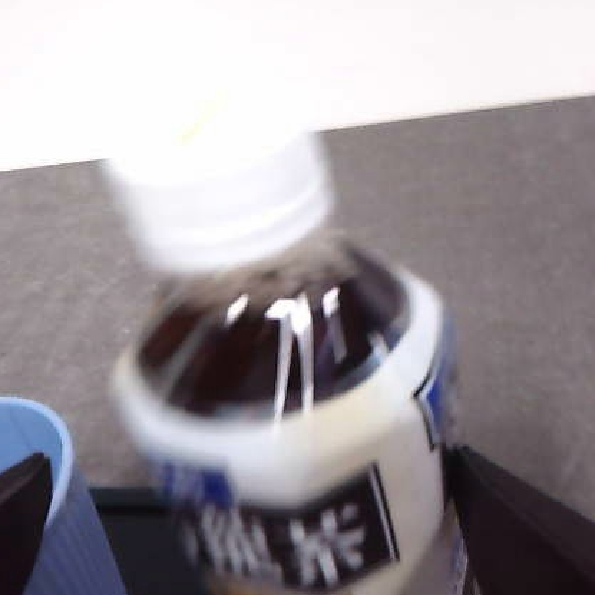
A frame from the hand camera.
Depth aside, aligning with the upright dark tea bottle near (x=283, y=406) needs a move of 0.4 cm right and 2.6 cm up.
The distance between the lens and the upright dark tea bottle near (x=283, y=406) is 9.4 cm.
